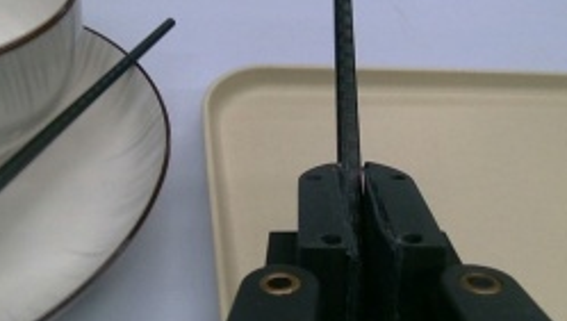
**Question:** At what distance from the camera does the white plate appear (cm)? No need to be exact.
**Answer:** 18

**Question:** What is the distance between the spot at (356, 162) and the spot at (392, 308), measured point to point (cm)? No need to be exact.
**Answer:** 4

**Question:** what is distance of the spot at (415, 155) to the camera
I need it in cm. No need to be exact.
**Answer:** 24

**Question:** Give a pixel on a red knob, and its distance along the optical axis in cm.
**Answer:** No red knob visible.

